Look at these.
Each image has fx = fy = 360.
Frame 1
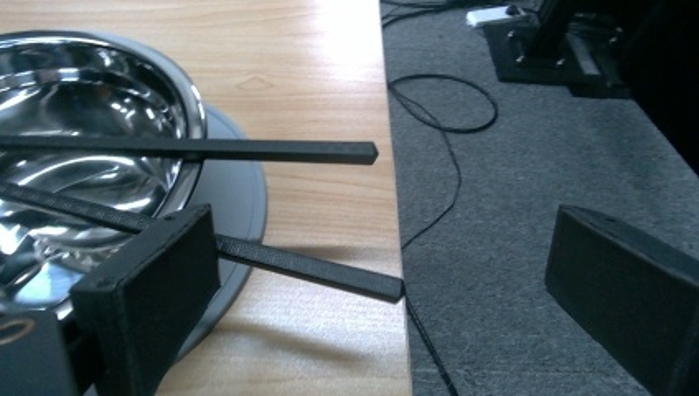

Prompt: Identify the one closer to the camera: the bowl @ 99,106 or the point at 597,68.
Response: The bowl @ 99,106.

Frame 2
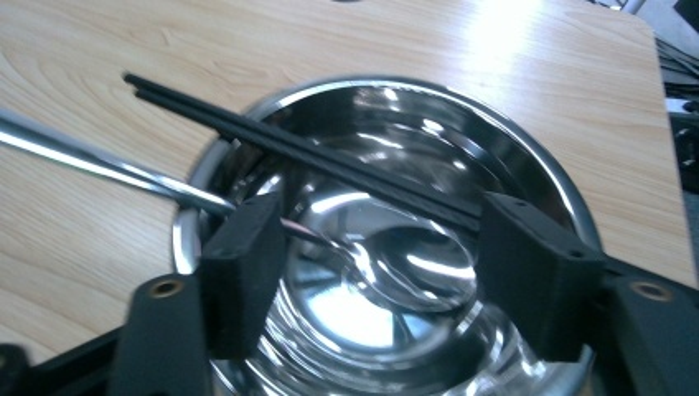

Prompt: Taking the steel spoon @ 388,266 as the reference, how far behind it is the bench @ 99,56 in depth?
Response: 8.5 cm.

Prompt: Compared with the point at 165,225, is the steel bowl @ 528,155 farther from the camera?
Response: No.

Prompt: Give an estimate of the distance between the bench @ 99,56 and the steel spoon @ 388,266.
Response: 22.6 cm.

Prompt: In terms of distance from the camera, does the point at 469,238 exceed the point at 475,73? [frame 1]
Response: No.

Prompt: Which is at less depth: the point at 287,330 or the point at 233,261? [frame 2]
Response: The point at 233,261.

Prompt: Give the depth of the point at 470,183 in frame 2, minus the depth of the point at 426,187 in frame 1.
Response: -80.2 cm.

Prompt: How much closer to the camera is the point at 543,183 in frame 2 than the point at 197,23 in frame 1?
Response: 10.9 cm.

